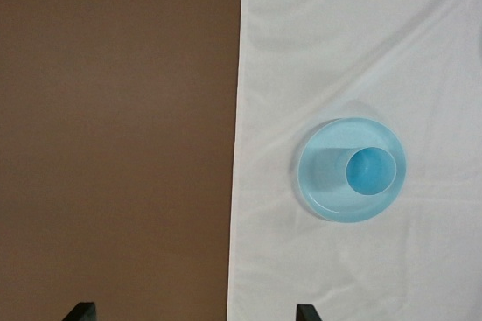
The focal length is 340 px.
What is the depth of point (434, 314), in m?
0.65
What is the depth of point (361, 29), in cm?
54.8
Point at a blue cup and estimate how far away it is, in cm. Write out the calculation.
Position in the image: (371, 171)
Edges: (346, 171), (395, 171)
Apparent size = 395 - 346 = 49 px
Actual size ~ 7.9 cm
Depth = focal length * actual size / apparent size = 340 * 7.9 / 49 = 54.8 cm
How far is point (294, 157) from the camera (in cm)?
60.0
